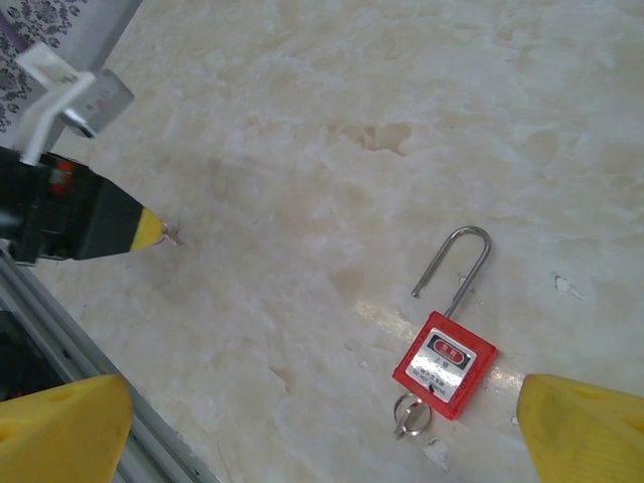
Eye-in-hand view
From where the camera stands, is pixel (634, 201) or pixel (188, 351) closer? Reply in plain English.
The closer one is pixel (634, 201).

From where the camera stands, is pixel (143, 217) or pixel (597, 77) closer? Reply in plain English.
The closer one is pixel (597, 77).

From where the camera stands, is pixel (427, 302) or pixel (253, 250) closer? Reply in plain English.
The closer one is pixel (427, 302).

